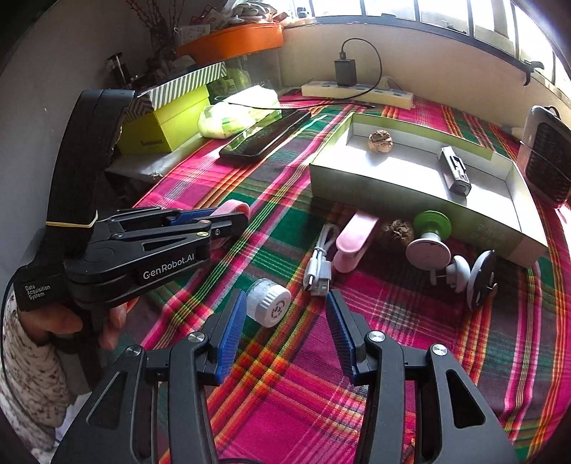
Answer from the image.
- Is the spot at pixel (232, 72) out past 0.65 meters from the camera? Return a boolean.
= False
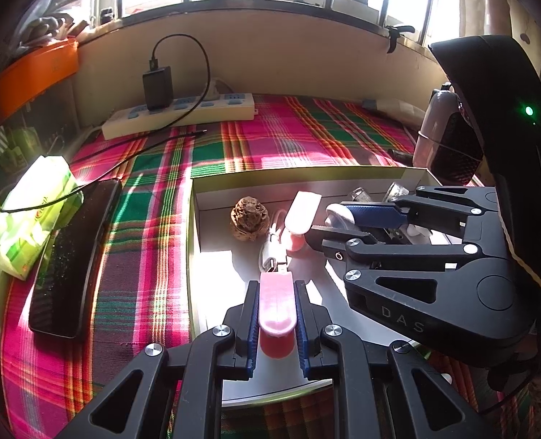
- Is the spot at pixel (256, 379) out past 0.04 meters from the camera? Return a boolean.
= True
